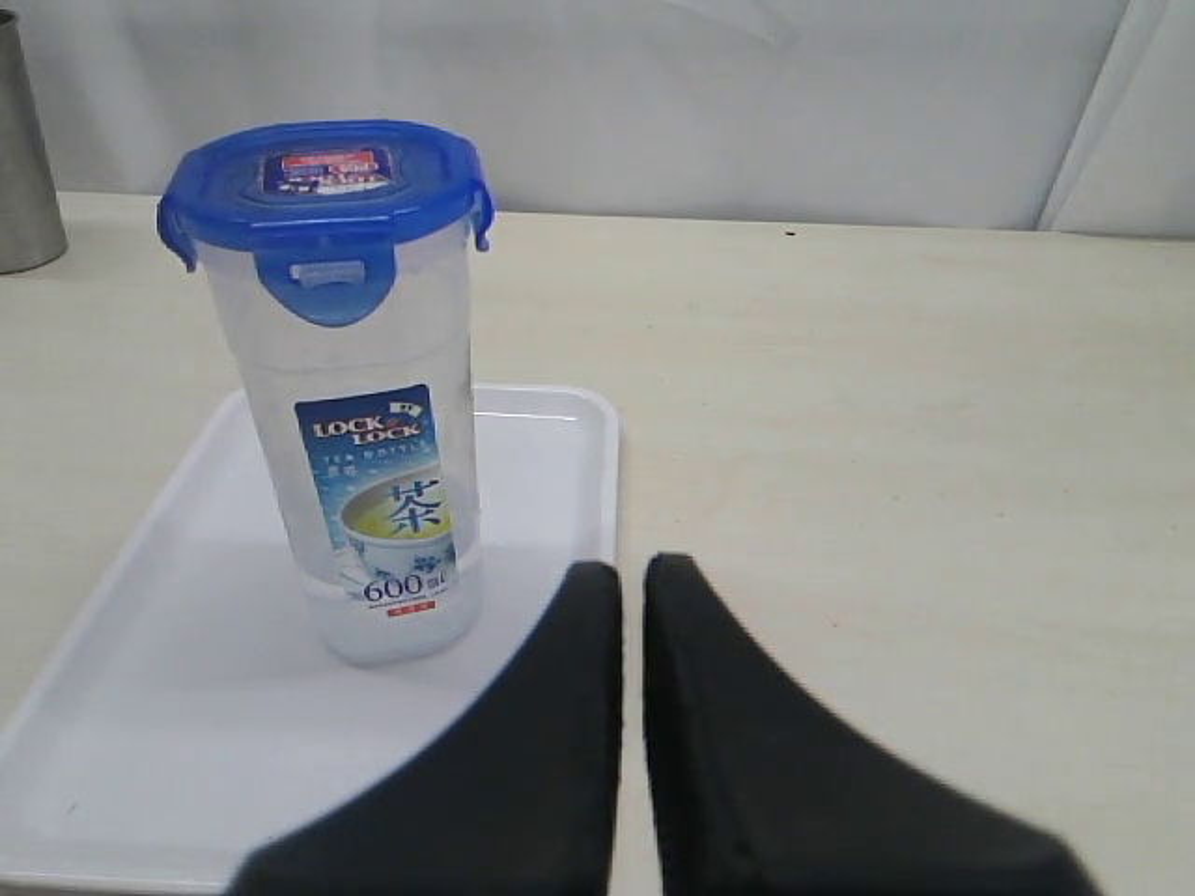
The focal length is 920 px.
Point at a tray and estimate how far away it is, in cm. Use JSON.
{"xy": [189, 727], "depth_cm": 31.6}
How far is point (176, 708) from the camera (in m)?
0.322
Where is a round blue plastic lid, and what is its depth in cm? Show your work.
Location: (322, 185)
Endpoints: (161, 202), (483, 179)
Apparent size = √((483 − 161)² + (202 − 179)²) = 323 px
True size ≈ 8.3 cm
Depth = focal length × true size ÷ apparent size = 920 × 8.3 ÷ 323 = 23.6 cm
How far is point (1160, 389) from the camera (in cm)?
50.0
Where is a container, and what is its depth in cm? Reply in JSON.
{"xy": [325, 228], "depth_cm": 22.7}
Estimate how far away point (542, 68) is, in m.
0.636
